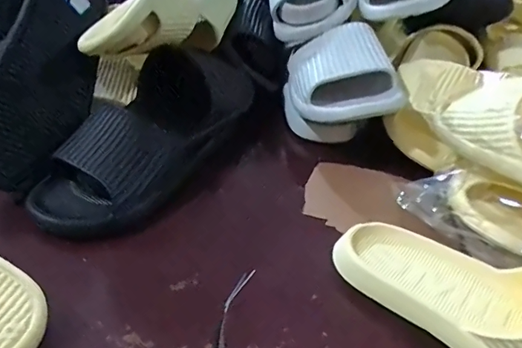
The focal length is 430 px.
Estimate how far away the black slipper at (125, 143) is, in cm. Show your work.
Edges: (223, 59), (54, 235)
Physical size parallel to the image plane: about 27.9 cm
Apparent size = sqrt((223 - 54)^2 + (235 - 59)^2) = 244 px
Distance from the camera = focal length * physical size / apparent size = 430 * 27.9 / 244 = 49.2 cm
